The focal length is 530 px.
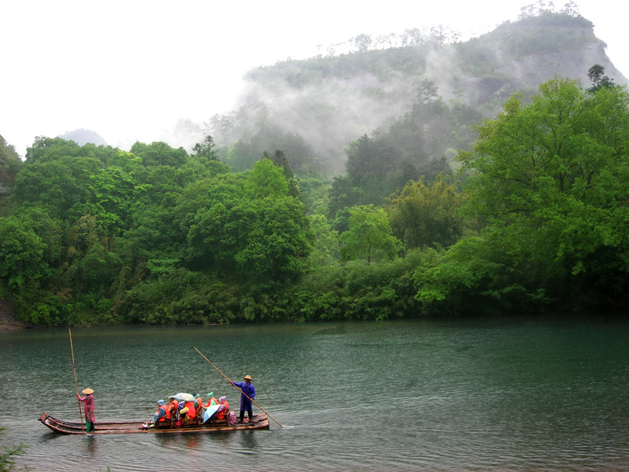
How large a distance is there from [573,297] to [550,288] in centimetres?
198

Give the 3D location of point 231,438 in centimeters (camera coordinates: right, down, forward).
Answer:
(-271, 664, 1741)

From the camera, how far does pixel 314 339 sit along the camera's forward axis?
131ft

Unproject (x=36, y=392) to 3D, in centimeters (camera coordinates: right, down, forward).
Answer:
(-1321, 744, 2522)

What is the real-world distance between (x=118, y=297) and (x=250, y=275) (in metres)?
15.6

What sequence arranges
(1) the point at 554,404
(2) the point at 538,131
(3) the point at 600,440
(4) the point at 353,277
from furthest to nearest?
(4) the point at 353,277, (2) the point at 538,131, (1) the point at 554,404, (3) the point at 600,440

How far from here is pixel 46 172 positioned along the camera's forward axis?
215 ft

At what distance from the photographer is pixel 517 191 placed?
43.7 meters

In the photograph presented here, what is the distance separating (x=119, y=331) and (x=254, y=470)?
4232 centimetres

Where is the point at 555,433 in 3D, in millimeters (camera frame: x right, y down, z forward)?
(7184, 5882, 15820)

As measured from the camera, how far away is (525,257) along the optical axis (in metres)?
48.3

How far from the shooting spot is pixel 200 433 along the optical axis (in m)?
18.0

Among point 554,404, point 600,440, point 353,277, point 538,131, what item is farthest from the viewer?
point 353,277

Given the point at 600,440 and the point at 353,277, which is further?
the point at 353,277

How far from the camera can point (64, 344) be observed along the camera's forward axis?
1655 inches

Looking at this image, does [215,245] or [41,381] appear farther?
[215,245]

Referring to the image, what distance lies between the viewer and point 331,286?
5675 cm

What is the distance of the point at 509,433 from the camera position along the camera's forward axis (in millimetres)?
16078

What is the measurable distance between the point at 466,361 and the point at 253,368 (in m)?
11.3

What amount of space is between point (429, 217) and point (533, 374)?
40.7 meters

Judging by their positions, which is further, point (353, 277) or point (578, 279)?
point (353, 277)

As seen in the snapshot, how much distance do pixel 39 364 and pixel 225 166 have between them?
5051 cm

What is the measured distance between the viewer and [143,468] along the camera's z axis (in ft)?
49.0
